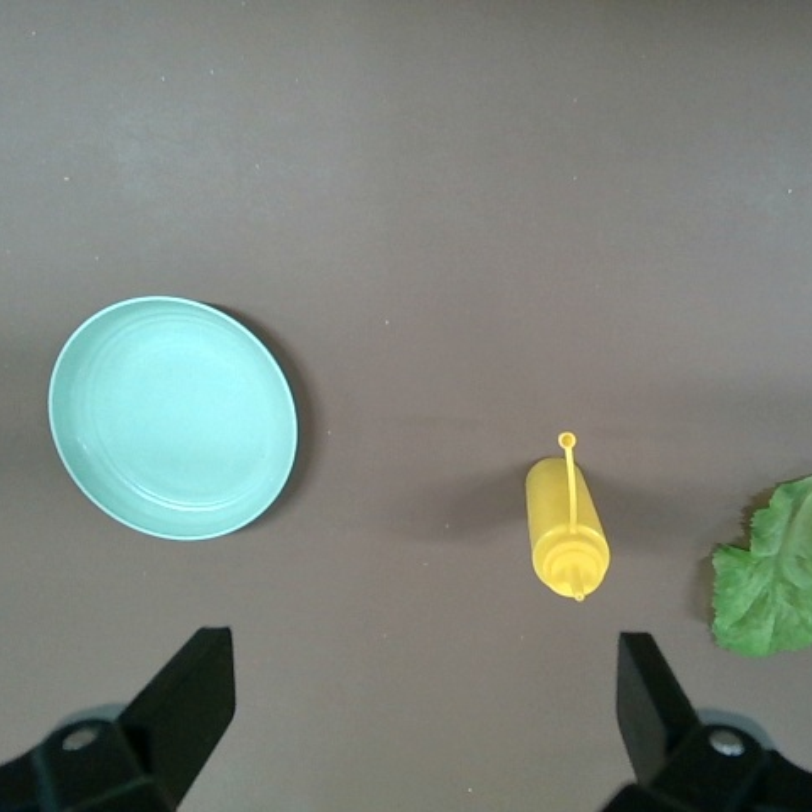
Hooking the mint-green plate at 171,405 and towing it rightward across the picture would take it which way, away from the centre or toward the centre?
toward the centre
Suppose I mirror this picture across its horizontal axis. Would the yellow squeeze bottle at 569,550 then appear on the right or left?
right
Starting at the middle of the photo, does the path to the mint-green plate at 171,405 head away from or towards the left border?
towards
